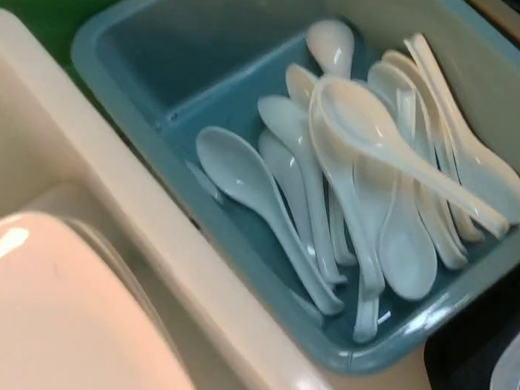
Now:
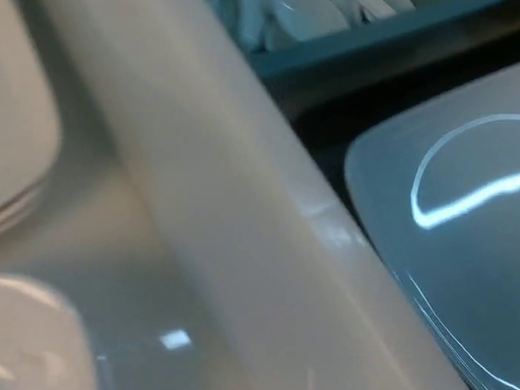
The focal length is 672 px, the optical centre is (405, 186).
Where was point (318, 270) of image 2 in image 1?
out of view
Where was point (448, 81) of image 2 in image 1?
out of view
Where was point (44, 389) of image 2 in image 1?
out of view
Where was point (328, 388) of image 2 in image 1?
out of view
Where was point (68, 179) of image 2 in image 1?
out of view
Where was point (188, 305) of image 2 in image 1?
out of view
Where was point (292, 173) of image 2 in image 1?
out of view
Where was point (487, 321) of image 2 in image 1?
out of view
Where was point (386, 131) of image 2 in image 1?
out of view
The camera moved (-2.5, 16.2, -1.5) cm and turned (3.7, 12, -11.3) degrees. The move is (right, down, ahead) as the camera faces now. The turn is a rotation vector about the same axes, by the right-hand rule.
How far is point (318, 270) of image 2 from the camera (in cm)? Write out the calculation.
Match in image 1: out of view, so can't triangulate
Depth ≈ 24.8 cm
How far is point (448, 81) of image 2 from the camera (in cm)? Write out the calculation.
Match in image 1: out of view, so can't triangulate
Depth ≈ 48.8 cm
